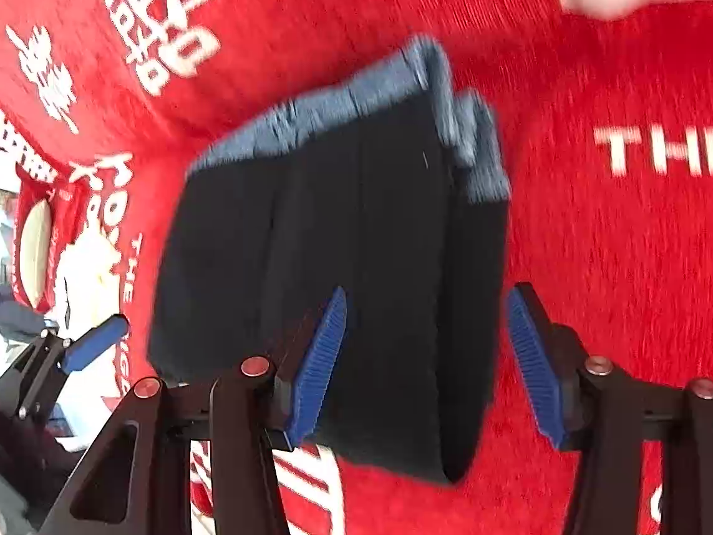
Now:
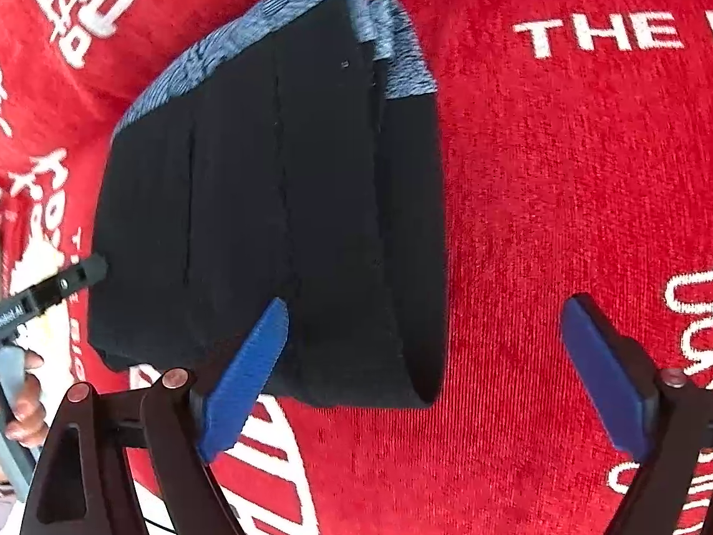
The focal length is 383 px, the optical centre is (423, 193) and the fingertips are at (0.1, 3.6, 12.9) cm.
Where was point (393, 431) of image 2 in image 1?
[430, 485]
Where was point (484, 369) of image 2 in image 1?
[519, 446]
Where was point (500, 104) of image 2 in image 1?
[572, 216]
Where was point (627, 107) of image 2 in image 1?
[687, 232]
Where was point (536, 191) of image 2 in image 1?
[593, 305]
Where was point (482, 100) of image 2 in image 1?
[555, 210]
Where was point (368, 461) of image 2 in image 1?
[402, 505]
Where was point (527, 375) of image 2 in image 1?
[555, 458]
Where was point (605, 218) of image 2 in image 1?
[648, 336]
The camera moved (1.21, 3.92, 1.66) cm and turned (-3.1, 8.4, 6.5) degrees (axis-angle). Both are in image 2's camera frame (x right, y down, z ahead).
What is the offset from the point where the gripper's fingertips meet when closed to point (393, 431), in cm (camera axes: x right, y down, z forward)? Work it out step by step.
Match in image 1: (430, 485)
Lens distortion: too large to triangulate
Depth by eye ≈ 16.9 cm
Right of the camera ≈ -1.5 cm
Down from the camera ≈ 12.2 cm
Offset = (right, down, depth) - fingertips = (-1.5, 12.2, 16.9) - (0.1, 3.6, 12.9) = (-1.6, 8.6, 4.0) cm
Between the fingers? no
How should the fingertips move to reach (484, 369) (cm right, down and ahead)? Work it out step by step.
Match in image 1: (519, 446)
Lens distortion: too large to triangulate
Depth by eye ≈ 16.2 cm
Right of the camera ≈ 2.8 cm
Down from the camera ≈ 8.1 cm
Offset = (right, down, depth) - fingertips = (2.8, 8.1, 16.2) - (0.1, 3.6, 12.9) = (2.7, 4.5, 3.3) cm
Between the fingers? no
